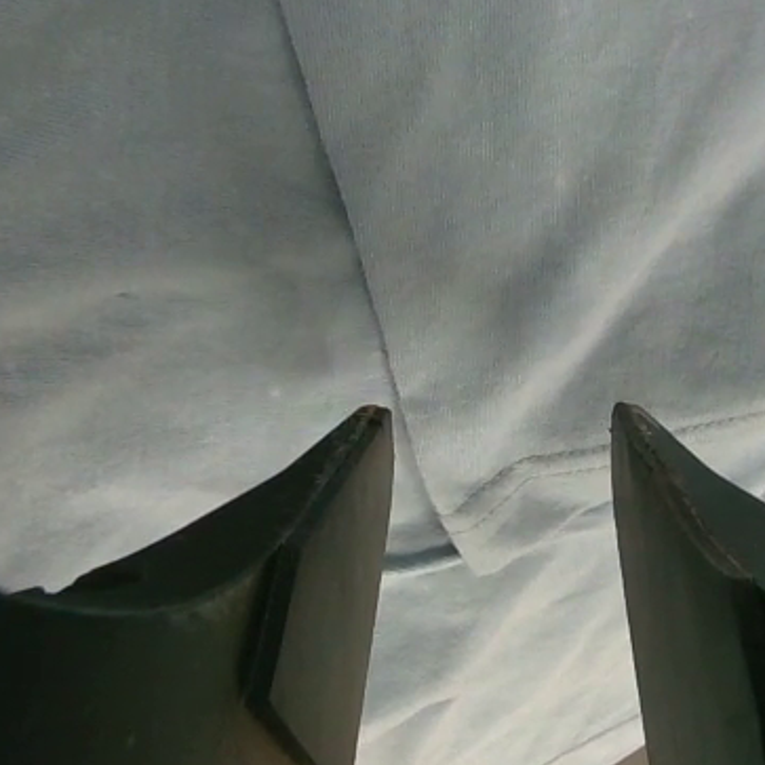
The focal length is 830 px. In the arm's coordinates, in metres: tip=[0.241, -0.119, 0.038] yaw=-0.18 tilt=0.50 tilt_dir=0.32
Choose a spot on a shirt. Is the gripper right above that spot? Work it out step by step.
Shirt: pixel (652, 127)
Going straight down, the gripper lands at: (454, 357)
Gap right in the image ≈ 0.040 m
Gap up in the image ≈ 0.043 m
Image right, in the arm's axes = (cos(yaw), sin(yaw)) = (cos(-0.18), sin(-0.18)) = (0.984, -0.179)
Image up, in the arm's axes = (-sin(yaw), cos(yaw)) = (0.179, 0.984)
Move = gap right * image right + gap up * image up = 0.040 * (0.984, -0.179) + 0.043 * (0.179, 0.984) = (0.047, 0.035) m
Target = tip + move = (0.241, -0.119) + (0.047, 0.035) = (0.288, -0.084) m
Length of the move = sqrt(0.047^2 + 0.035^2) = 0.059 m
Lined up (within 0.02 m)? 0.059 >= 0.02, so no
